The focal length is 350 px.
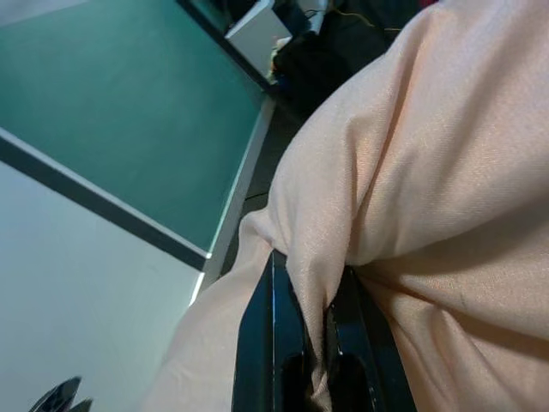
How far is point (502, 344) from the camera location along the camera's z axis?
0.284 ft

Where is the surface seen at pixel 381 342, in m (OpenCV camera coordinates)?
(0.021, 0.028, 0.069)

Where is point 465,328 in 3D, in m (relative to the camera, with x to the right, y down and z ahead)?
(0.049, 0.032, 0.089)

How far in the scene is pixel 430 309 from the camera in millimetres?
90

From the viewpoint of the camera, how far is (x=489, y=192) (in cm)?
6.6

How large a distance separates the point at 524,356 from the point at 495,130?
57mm

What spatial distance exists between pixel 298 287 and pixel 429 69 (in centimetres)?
5.7

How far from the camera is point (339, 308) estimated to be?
0.074 meters

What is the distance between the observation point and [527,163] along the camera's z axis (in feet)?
0.207

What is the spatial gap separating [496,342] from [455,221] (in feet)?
0.129

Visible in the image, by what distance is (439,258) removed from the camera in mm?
84

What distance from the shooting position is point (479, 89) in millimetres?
68

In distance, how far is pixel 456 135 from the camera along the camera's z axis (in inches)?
2.69

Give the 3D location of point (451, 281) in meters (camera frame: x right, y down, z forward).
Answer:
(0.043, 0.019, 0.084)

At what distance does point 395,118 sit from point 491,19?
2.8 centimetres

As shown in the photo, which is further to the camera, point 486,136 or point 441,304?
point 441,304

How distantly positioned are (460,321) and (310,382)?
45 mm

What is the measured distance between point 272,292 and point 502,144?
0.055 meters

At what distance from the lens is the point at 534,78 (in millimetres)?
67
